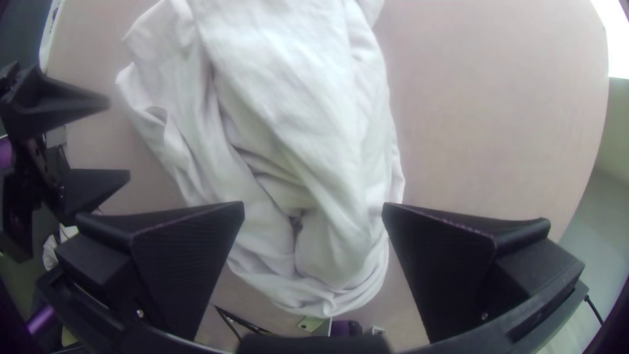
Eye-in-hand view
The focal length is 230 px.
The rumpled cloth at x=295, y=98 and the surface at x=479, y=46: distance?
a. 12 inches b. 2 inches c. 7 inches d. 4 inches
c
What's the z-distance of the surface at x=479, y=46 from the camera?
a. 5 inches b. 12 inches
a
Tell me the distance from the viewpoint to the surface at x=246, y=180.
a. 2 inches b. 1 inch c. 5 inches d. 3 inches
c
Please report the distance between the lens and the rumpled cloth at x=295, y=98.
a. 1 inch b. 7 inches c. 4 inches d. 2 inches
c
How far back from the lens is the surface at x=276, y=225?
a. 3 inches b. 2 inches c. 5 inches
c
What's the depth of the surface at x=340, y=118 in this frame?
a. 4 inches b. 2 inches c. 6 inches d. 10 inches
a
